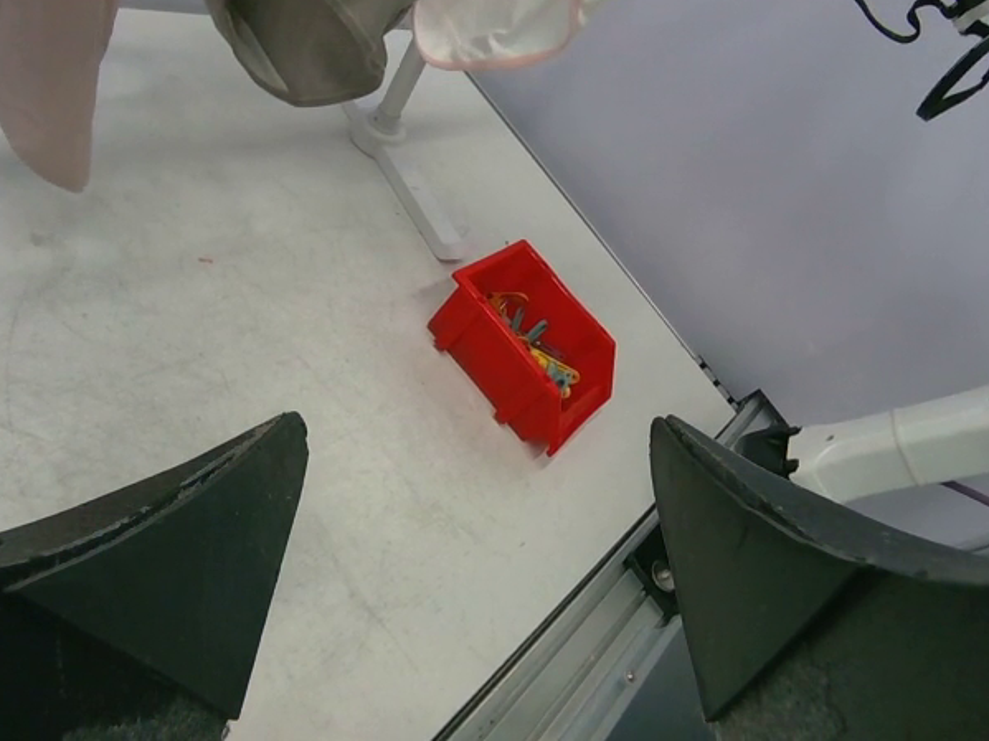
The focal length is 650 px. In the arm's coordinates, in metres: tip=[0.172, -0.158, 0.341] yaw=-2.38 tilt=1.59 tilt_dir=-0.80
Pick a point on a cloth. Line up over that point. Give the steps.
Cloth: at (304, 15)
Going straight down, the gripper lands at: (183, 699)
Offset right in the image ≈ -0.082 m (measured in the arm's xy plane; from this camera angle, the point appears right of the landing spot)
Offset up in the image ≈ 0.344 m
Image right, in the arm's axes = (cos(yaw), sin(yaw)) = (cos(-2.38), sin(-2.38)) = (-0.724, -0.690)
Image up, in the arm's axes = (-sin(yaw), cos(yaw)) = (0.690, -0.724)
Move = offset right * image right + offset up * image up = -0.082 * (-0.724, -0.690) + 0.344 * (0.690, -0.724) = (0.297, -0.192) m
Goal = tip + move = (0.172, -0.158) + (0.297, -0.192) = (0.469, -0.350) m
Distance to move = sqrt(0.297^2 + (-0.192)^2) = 0.354 m
Lined up to begin with (within 0.02 m)? 0.354 >= 0.02, so no
